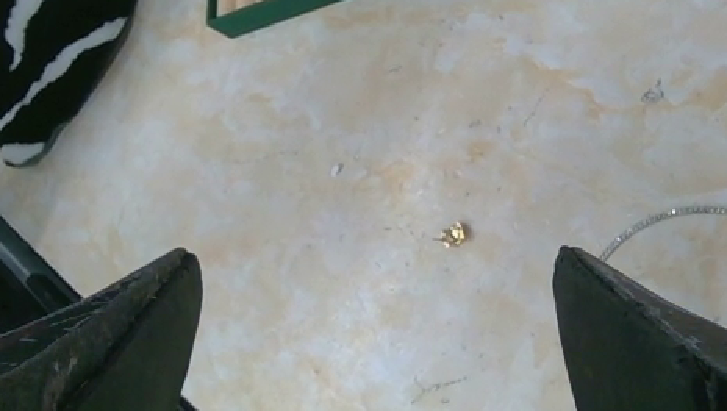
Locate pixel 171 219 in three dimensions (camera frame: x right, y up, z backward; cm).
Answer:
(-12.5, -0.9, -44.9)

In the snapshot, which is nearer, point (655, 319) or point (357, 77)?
point (655, 319)

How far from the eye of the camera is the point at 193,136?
1.482 feet

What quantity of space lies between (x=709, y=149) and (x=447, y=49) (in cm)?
14.2

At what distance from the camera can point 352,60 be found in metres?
0.392

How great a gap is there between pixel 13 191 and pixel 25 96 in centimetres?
7.7

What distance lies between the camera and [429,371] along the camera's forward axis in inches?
13.22

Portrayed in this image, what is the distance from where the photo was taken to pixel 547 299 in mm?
310

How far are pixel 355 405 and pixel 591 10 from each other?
0.761 feet

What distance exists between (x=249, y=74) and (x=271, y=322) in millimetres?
158

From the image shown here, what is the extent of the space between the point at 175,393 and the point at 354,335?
23.1 cm

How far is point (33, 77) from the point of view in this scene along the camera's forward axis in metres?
0.526

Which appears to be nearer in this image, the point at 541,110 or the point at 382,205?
the point at 541,110

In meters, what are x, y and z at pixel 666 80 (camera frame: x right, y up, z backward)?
(0.138, 0.057, -0.297)

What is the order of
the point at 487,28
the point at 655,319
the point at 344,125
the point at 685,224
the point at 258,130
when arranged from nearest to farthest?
the point at 655,319
the point at 685,224
the point at 487,28
the point at 344,125
the point at 258,130

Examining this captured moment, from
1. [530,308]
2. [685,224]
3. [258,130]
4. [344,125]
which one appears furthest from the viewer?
[258,130]

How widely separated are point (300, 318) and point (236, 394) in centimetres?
6.1

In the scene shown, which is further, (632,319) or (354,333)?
(354,333)

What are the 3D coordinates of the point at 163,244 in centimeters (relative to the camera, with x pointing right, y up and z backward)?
(-13.0, -2.5, -44.8)

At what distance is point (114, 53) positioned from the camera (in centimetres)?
51.1

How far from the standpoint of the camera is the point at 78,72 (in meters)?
0.505

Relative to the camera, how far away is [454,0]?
36.3cm

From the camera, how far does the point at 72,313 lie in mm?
107
